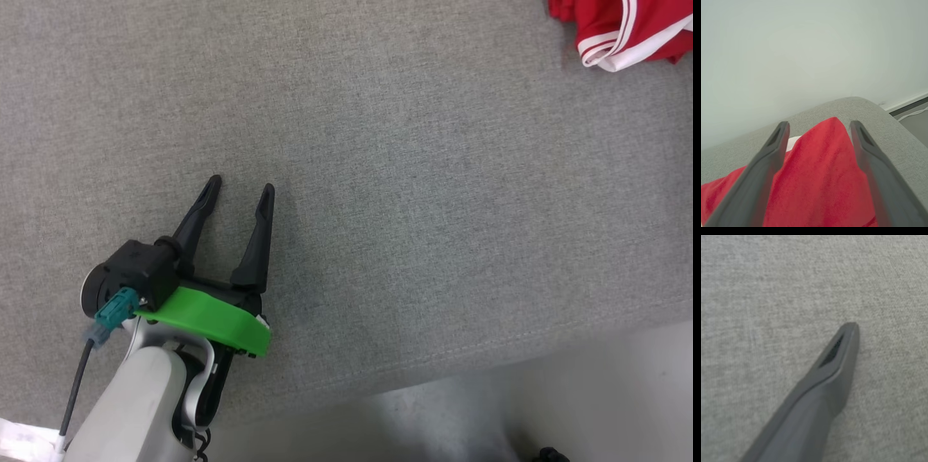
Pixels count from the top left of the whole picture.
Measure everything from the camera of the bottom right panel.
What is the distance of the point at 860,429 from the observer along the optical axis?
0.285ft

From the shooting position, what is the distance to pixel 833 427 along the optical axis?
0.285ft

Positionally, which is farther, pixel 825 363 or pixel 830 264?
pixel 830 264

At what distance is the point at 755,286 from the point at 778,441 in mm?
61

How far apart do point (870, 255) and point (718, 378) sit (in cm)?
7.9

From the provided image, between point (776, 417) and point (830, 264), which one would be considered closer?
point (776, 417)

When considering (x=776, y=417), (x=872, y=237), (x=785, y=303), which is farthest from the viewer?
(x=872, y=237)

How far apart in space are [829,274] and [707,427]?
0.067m

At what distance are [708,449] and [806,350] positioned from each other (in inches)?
1.45

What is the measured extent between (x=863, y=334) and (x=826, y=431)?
0.038 metres

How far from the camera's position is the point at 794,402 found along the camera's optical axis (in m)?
0.075

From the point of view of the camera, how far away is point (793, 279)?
112 millimetres

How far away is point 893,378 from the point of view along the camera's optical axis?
0.095 metres

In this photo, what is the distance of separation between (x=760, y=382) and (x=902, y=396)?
0.045 meters

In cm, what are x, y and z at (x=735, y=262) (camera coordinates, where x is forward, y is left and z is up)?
(11.4, 2.9, 3.2)

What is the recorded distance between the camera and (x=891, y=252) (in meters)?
0.126

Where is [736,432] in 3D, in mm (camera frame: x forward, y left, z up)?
(85, 20, -22)

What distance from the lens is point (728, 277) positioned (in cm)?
11.0

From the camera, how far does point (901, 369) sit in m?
0.096

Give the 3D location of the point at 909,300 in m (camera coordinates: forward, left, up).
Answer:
(0.112, -0.039, 0.020)

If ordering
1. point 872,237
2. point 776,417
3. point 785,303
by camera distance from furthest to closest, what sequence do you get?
point 872,237
point 785,303
point 776,417

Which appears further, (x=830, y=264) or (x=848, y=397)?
(x=830, y=264)

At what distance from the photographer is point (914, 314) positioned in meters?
0.108
